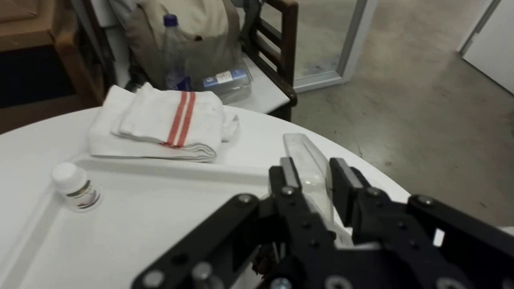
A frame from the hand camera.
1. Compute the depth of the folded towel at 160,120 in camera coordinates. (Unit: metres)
That's 0.446 m.
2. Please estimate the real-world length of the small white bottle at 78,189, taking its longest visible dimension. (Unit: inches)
My estimate is 2.8 in.
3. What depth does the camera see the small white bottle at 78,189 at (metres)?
It's about 0.377 m away.
